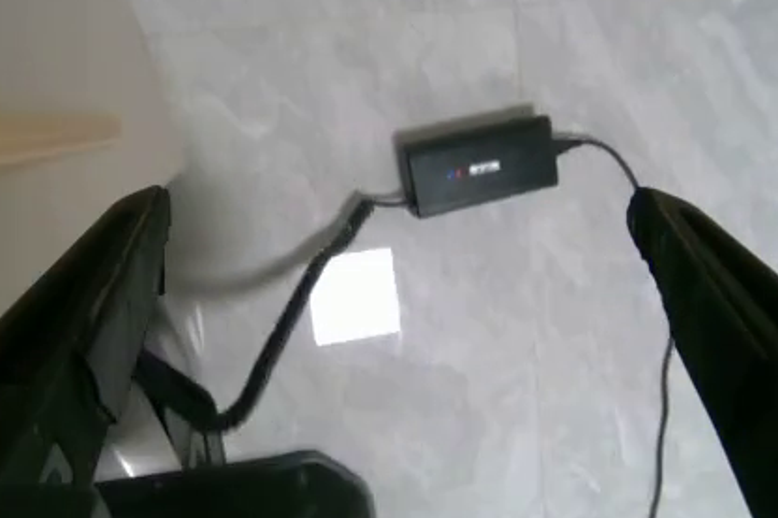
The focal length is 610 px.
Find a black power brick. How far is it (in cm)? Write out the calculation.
Pixel: (475, 165)
Edge pixels: (404, 182), (553, 147)
Size in pixels = √((553 - 404)² + (182 - 147)²) = 153 px
Physical size ≈ 21.3 cm
Distance = focal length · physical size / size in pixels = 610 · 21.3 / 153 = 84.9 cm
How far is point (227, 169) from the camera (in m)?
0.796
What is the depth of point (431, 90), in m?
0.830
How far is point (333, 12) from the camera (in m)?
0.795
